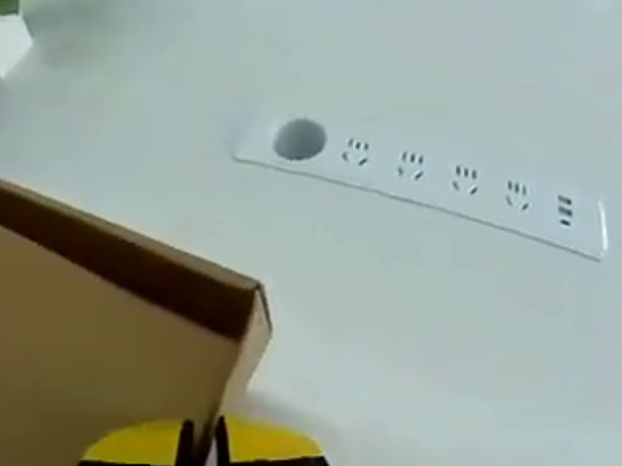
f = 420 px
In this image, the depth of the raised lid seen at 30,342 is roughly 148 mm.
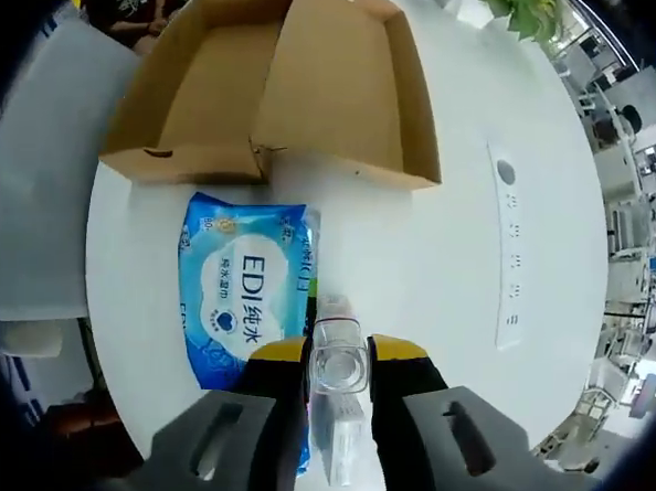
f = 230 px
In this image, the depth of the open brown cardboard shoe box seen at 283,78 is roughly 142 mm.
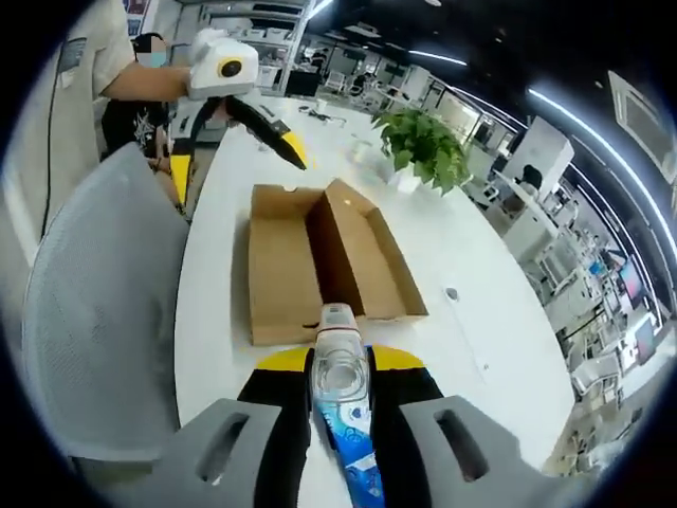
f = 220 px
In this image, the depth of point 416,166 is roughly 625 mm.
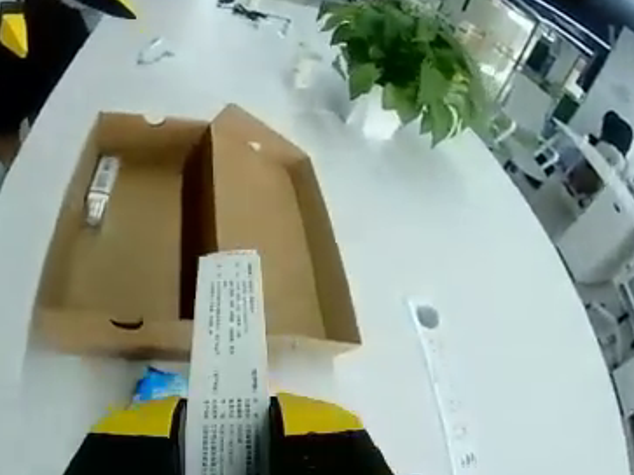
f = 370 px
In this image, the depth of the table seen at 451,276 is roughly 589 mm.
